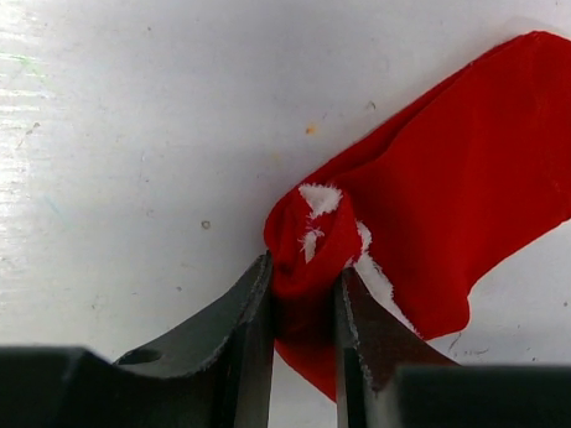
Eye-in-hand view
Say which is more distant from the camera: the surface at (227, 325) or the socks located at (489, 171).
socks located at (489, 171)
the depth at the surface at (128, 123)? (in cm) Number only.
13.5
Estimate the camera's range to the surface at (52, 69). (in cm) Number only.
12.5
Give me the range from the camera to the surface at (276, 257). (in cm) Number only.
14.3
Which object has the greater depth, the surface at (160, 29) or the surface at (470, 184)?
surface at (470, 184)
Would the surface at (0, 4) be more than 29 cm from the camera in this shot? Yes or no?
no
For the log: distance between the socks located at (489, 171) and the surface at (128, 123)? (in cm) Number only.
12.2
